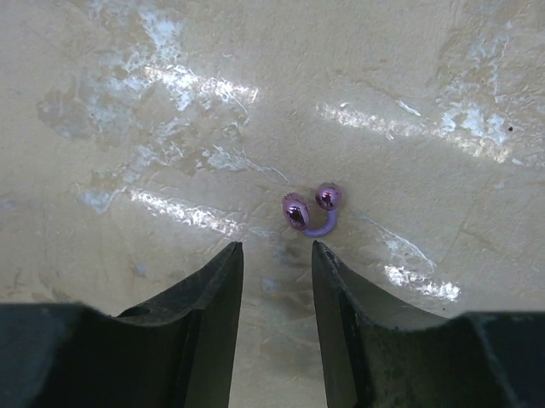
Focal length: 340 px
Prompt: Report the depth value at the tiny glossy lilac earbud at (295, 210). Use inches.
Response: Around 6.5 inches.

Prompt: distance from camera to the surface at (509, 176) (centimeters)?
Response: About 15.1 centimeters from the camera.

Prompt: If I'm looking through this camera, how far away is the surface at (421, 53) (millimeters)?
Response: Roughly 151 millimeters.

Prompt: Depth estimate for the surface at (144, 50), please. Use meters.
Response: The surface at (144, 50) sits about 0.176 meters away.

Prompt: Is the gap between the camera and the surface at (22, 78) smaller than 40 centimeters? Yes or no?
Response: Yes

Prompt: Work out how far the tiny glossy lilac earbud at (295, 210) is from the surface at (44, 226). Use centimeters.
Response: Roughly 15.6 centimeters in a straight line.

